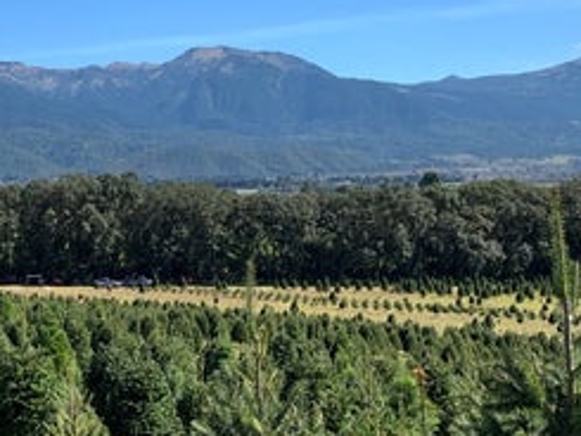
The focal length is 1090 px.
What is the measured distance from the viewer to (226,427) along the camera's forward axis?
42.5 ft

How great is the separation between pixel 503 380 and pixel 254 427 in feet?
9.00

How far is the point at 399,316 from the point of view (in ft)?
254

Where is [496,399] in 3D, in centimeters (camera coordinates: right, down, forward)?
(216, 195, 1233)

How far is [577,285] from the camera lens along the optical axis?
444 inches

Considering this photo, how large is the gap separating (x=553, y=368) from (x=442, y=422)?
15530 mm

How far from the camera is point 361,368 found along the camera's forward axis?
111 ft

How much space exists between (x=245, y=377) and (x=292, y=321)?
120 feet

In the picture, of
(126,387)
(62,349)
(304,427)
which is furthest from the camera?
(62,349)

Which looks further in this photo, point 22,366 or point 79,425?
point 22,366

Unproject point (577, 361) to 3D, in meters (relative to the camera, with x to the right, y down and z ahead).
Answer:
(2.84, 1.46, 11.78)

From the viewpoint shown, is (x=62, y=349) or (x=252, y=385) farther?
(x=62, y=349)

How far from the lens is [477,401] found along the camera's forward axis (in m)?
13.6

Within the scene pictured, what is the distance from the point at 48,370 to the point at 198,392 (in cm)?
452

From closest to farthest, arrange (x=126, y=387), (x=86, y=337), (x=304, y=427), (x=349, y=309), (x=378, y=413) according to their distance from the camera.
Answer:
(x=304, y=427) < (x=378, y=413) < (x=126, y=387) < (x=86, y=337) < (x=349, y=309)

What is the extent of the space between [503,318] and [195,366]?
144 ft

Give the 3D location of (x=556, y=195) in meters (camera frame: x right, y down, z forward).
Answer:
(2.27, -0.19, 10.14)

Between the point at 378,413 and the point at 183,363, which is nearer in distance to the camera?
the point at 378,413

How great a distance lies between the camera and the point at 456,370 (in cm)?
3815

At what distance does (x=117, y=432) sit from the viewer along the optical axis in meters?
27.9

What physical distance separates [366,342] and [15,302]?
17.5 m

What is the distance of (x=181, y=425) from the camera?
26852 mm

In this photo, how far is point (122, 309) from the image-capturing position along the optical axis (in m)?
58.1
